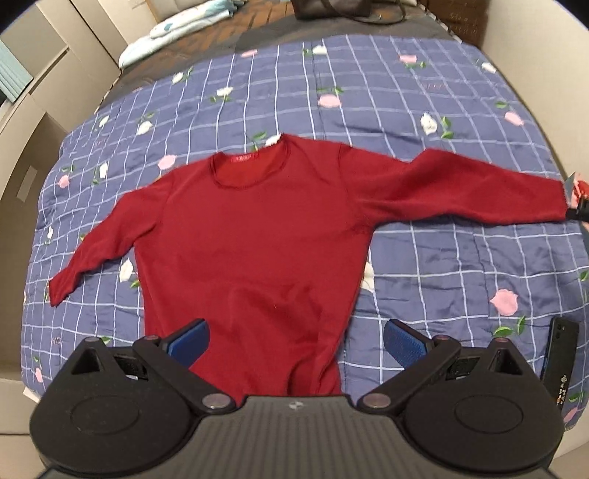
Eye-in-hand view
Pixel (409, 265) and the quilt at (442, 258) sit about 5.4 cm from each other.
The quilt at (442, 258) lies at roughly 36.3 cm from the camera.
Of the two, pixel (491, 124) and pixel (378, 72), the one nearest the camera is pixel (491, 124).
Pixel (206, 132) sits 54.2 cm from the camera.
Seen from the camera, pixel (427, 203) lies at a depth of 36.8 cm.
Relative to the camera, pixel (409, 265) sits at a depth of 37.0 cm.
Along the camera's viewing axis, pixel (150, 321) is 40.9 cm out.
